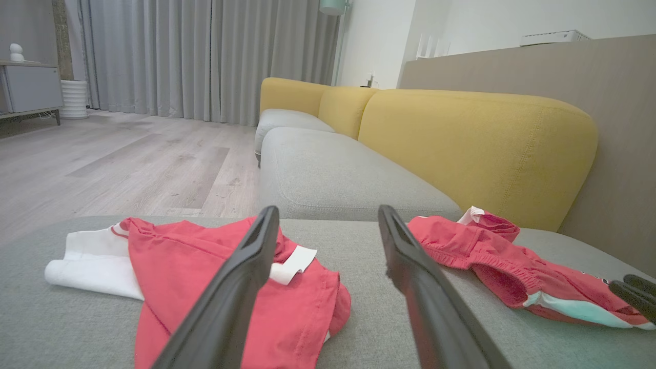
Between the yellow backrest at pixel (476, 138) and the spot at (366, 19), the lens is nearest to the yellow backrest at pixel (476, 138).
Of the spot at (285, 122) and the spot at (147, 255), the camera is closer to the spot at (147, 255).
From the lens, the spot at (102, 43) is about 264.5 centimeters away.
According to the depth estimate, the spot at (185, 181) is 138.8 centimeters from the camera.
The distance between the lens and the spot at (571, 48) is 78.1 centimeters.
